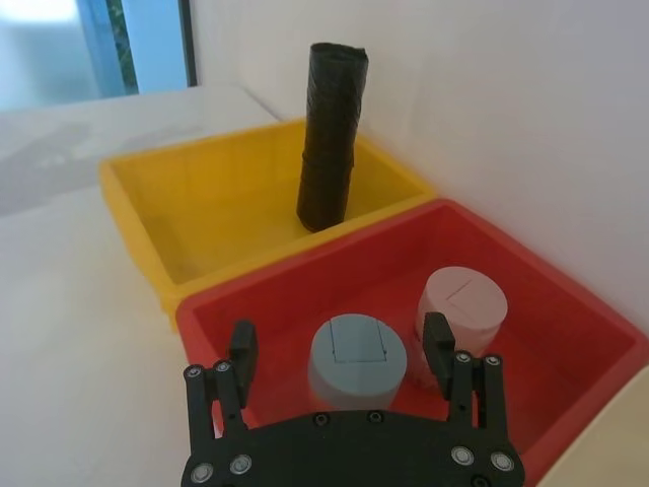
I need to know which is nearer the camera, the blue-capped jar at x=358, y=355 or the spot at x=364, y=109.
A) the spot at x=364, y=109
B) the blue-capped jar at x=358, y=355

B

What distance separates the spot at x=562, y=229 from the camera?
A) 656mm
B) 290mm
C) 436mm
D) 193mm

B

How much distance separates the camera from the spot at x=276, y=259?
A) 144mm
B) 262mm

B

